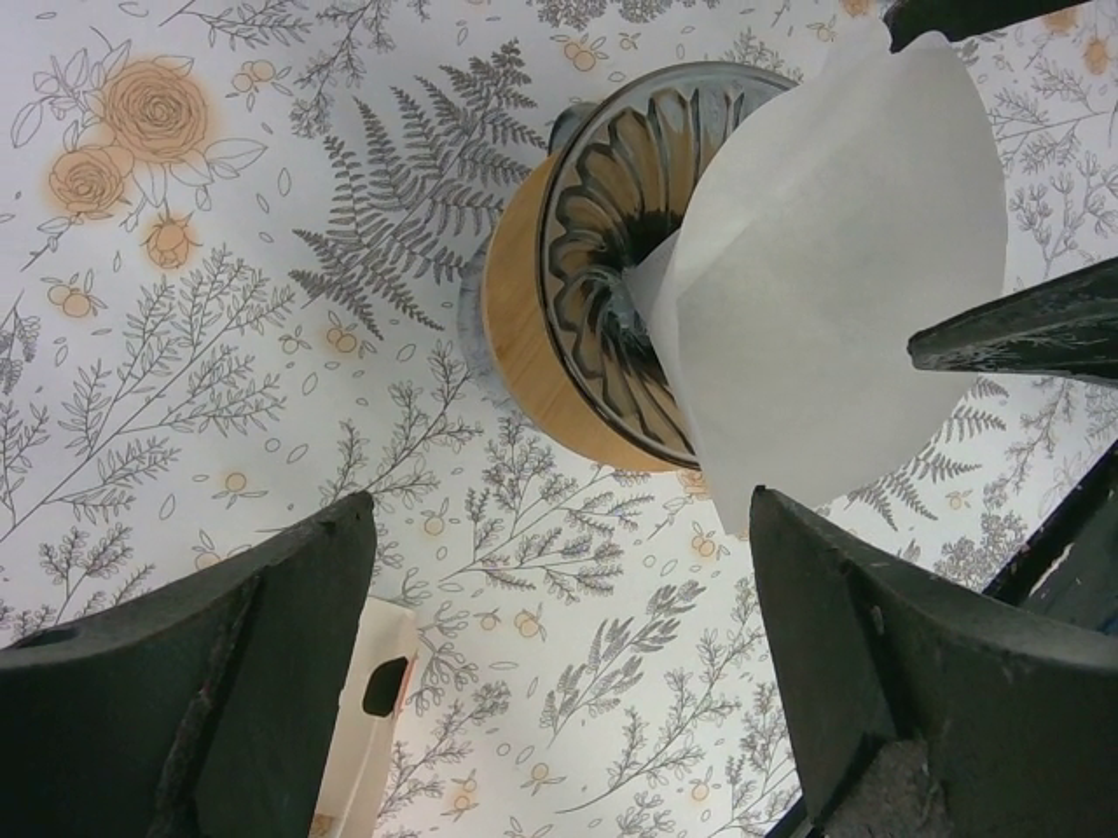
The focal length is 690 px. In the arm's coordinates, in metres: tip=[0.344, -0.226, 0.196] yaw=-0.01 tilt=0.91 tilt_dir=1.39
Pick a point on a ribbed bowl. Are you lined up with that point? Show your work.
Ribbed bowl: at (631, 166)
Going straight down, the gripper lands at: (479, 470)
Gap right in the image ≈ 0.027 m
Gap up in the image ≈ 0.090 m
Image right, in the arm's axes = (cos(yaw), sin(yaw)) = (cos(-0.01), sin(-0.01)) = (1.000, -0.010)
Image up, in the arm's axes = (-sin(yaw), cos(yaw)) = (0.010, 1.000)
Move = gap right × image right + gap up × image up = 0.027 × (1.000, -0.010) + 0.090 × (0.010, 1.000) = (0.028, 0.090) m
Goal = tip + move = (0.344, -0.226) + (0.028, 0.090) = (0.372, -0.136) m
Length of the move = √(0.028² + 0.090²) = 0.094 m
Lined up (within 0.02 m)? 0.094 ≥ 0.02, so no
